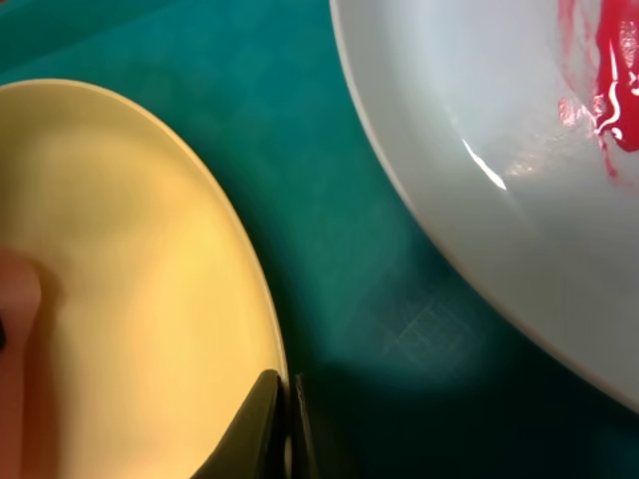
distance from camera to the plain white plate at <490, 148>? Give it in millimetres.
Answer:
89 mm
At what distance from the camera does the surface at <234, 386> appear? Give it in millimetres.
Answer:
109 mm
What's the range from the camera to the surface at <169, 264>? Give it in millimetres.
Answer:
120 mm
